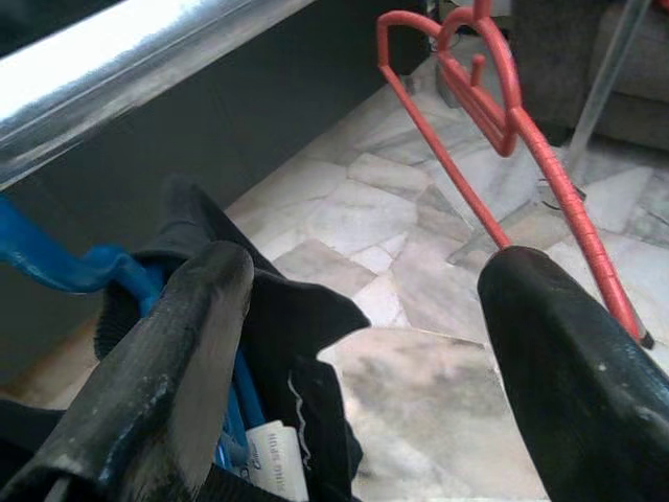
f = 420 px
deeper object, the spot at (413, 232) vs the spot at (538, 333) ... The spot at (413, 232)
direct distance the spot at (341, 220)–the spot at (349, 254) ... 13.6 centimetres
lens-to-spot at (557, 341) distance ... 6.7 centimetres
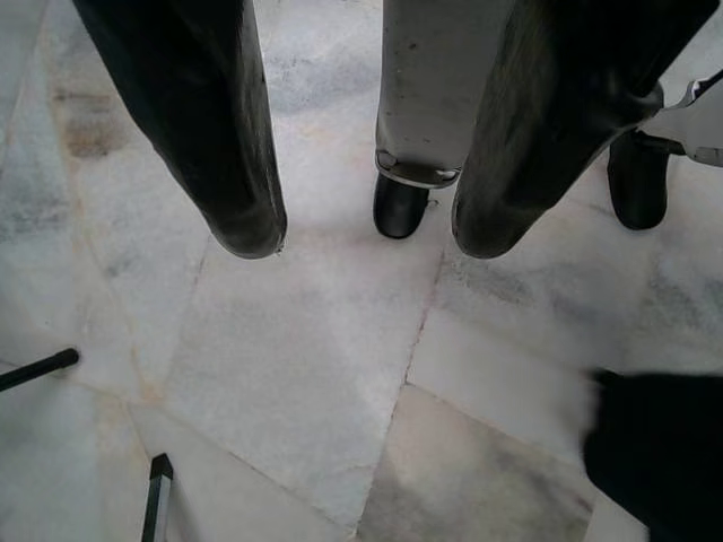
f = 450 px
deeper object, the spot at (682, 141) vs the spot at (536, 506) ... The spot at (536, 506)
direct distance the spot at (390, 443)–the spot at (46, 154) ... 63.5 centimetres
lens-to-spot at (390, 443) distance ... 60.8 centimetres
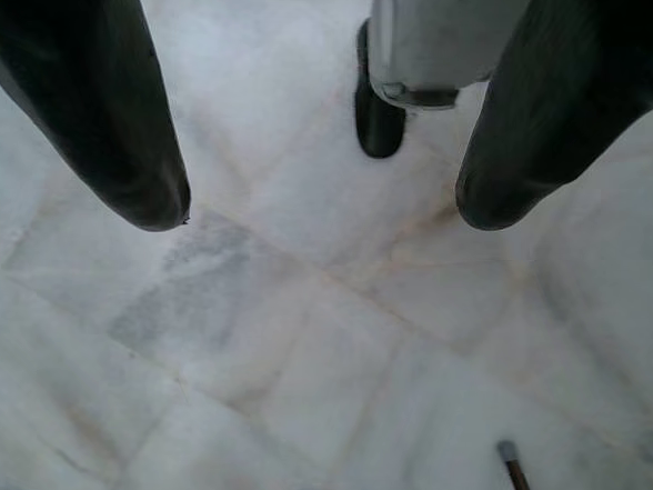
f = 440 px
direct distance the spot at (347, 32)–the spot at (225, 98) ... 18.9 centimetres
lens-to-spot at (347, 32) distance ... 60.6 centimetres
